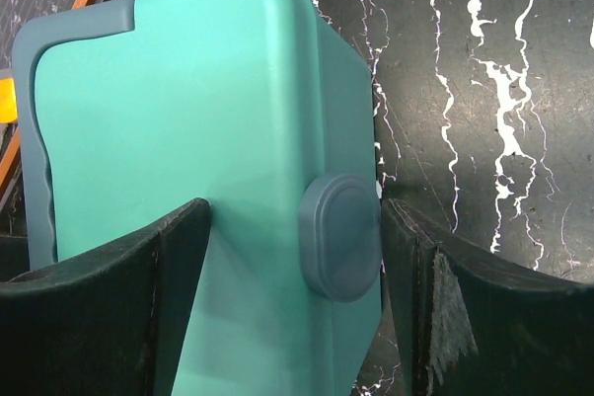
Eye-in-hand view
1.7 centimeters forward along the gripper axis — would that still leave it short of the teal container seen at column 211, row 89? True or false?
True
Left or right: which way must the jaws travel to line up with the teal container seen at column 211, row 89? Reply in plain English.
Measured against the claw, the teal container seen at column 211, row 89 lies left.
